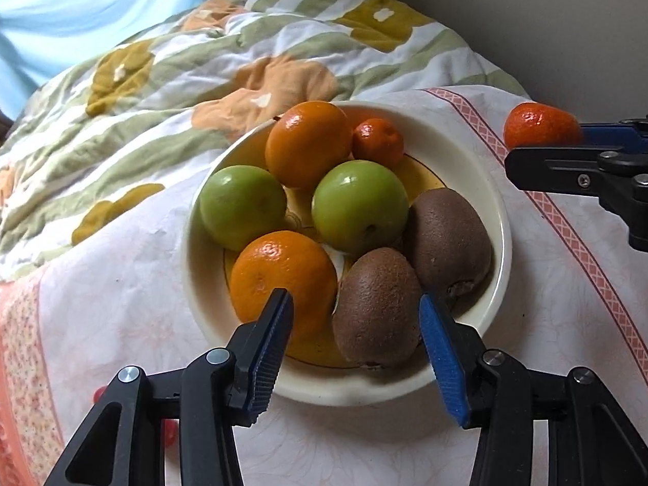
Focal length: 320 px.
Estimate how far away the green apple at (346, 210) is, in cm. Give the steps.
Actual size ≈ 5.2 cm
Endpoints: (313, 222), (405, 190)
Apparent size = √((405 − 313)² + (222 − 190)²) = 97 px
Depth = focal length × actual size / apparent size = 320 × 5.2 / 97 = 17.2 cm
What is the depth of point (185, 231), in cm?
17.6
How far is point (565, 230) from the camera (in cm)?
20.5
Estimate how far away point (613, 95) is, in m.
0.47
